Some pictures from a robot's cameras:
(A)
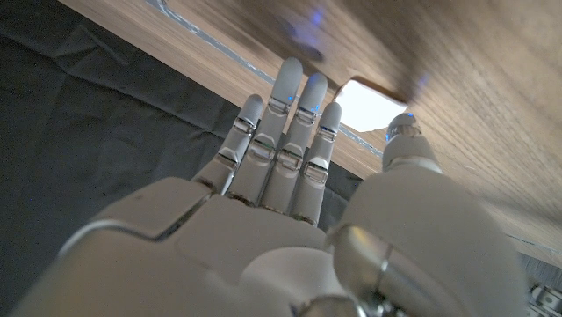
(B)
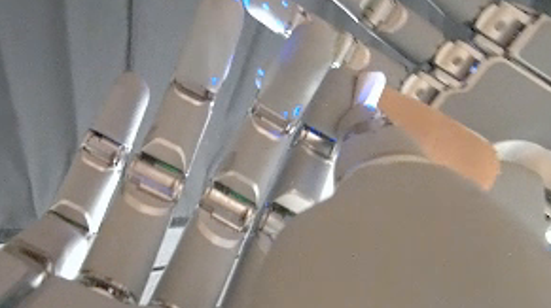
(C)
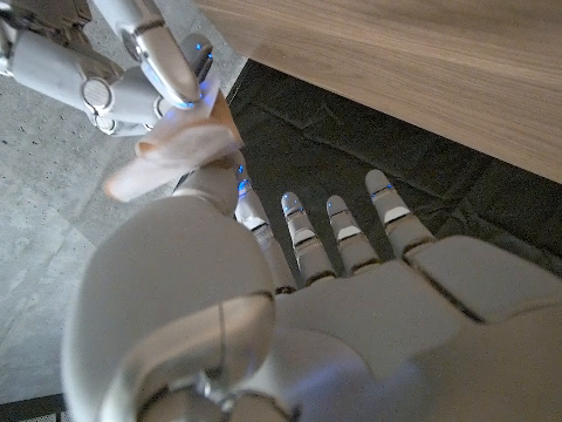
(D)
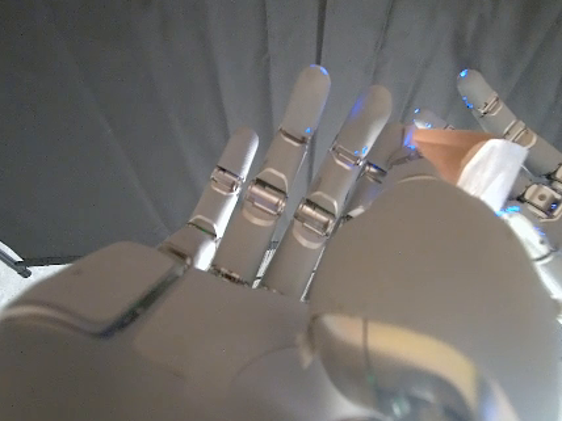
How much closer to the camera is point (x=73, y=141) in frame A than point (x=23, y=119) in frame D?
11.7 centimetres

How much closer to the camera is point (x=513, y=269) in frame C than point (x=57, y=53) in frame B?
48.0 centimetres

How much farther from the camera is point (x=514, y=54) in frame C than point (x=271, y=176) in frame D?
12.9 centimetres

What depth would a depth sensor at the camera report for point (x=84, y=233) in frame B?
10.5 centimetres

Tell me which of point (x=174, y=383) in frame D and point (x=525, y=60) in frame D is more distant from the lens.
point (x=525, y=60) in frame D

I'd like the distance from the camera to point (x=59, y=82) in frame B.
56.7 centimetres

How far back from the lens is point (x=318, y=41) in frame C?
47.2 centimetres

